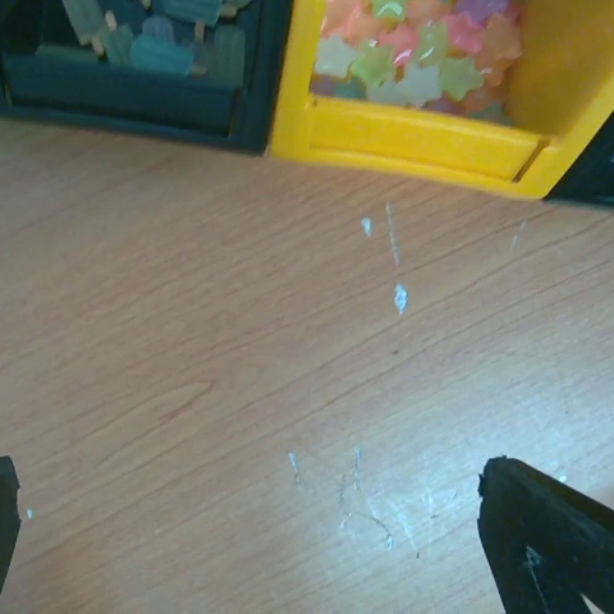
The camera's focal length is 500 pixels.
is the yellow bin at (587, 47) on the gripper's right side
Yep.

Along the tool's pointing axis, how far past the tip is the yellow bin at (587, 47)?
5.3 in.

